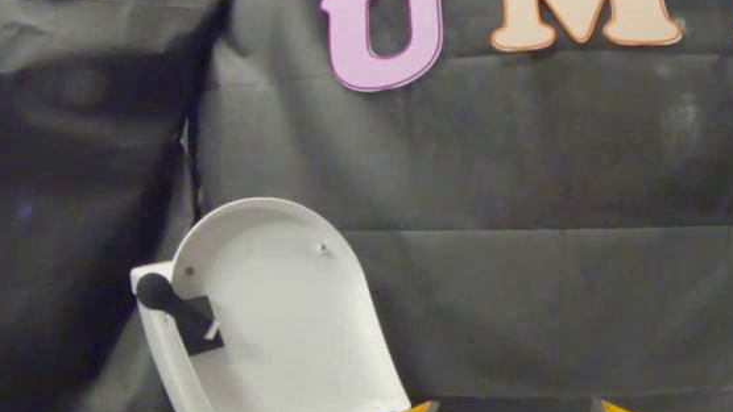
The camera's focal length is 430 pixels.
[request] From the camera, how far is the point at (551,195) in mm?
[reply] 732 mm.
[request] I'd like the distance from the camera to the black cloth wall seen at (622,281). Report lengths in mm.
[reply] 684 mm.
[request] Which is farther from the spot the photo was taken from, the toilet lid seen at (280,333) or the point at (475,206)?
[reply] The point at (475,206).
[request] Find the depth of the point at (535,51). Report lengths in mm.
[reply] 701 mm.
